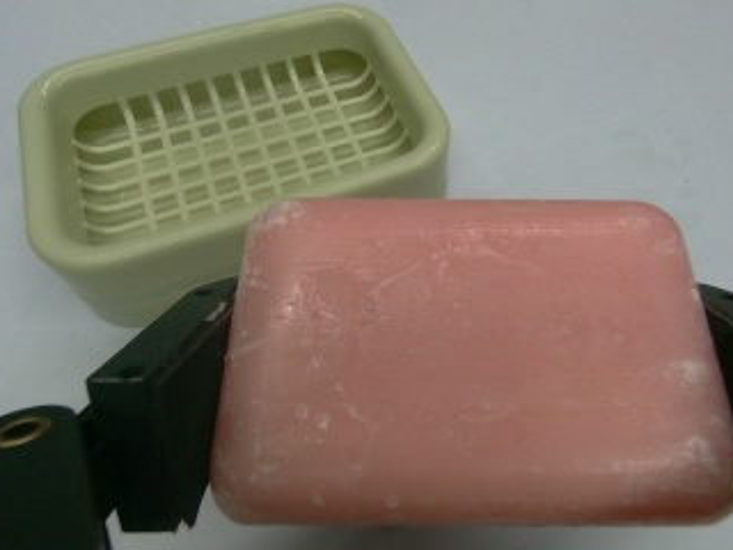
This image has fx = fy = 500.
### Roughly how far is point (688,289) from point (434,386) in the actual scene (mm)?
42 mm.

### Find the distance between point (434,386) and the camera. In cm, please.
6.8 cm.

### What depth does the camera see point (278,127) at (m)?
0.177 m.

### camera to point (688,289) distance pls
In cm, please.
7.2 cm.

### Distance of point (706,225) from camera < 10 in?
Yes.

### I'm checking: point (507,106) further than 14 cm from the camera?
Yes.

